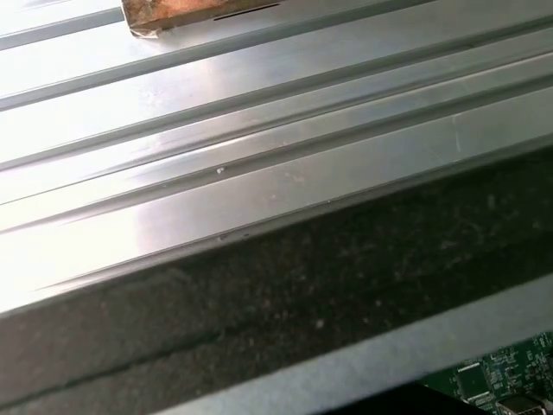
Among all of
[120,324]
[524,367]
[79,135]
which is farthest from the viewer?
[79,135]

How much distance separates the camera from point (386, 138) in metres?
0.221

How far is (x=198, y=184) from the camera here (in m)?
0.211

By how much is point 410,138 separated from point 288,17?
0.112m

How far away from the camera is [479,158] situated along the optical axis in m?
0.225

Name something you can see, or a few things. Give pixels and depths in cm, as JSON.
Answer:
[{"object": "ribbed metal table", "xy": [260, 130], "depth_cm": 21.3}]

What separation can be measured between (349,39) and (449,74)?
70 millimetres

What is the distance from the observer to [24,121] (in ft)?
0.679

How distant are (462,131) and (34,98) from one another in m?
0.274

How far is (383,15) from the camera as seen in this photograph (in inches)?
8.84

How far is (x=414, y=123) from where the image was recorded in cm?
22.2

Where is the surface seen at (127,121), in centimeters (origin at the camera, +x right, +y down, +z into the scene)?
(-9.1, -5.6, 20.9)

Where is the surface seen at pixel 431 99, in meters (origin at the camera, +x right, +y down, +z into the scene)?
(0.102, -0.073, 0.222)

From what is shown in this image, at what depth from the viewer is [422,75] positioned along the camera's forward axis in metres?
0.221

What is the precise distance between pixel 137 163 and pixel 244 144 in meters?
0.065

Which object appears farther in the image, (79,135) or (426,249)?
(79,135)

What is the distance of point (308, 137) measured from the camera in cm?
21.5

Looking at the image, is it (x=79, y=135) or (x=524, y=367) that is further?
(x=79, y=135)
